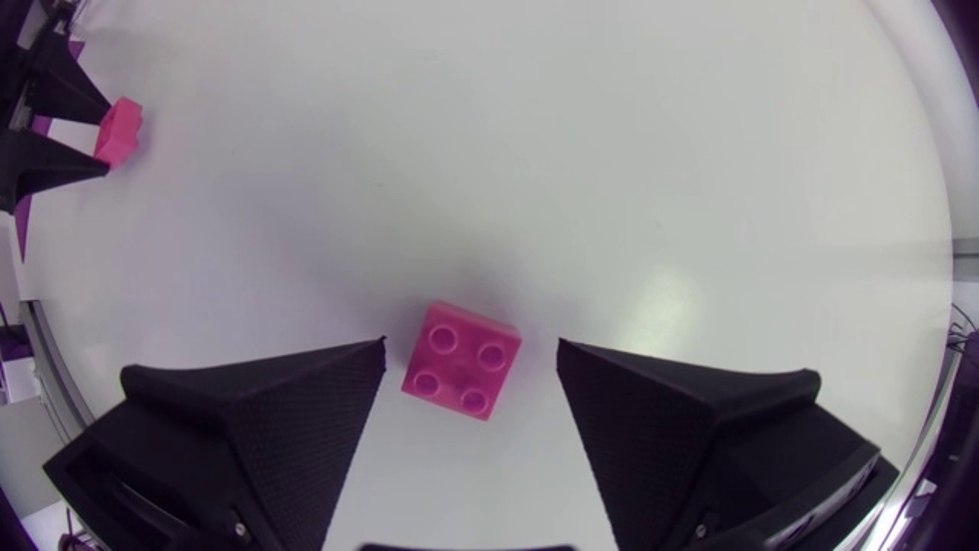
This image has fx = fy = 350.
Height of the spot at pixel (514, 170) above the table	0.0 cm.
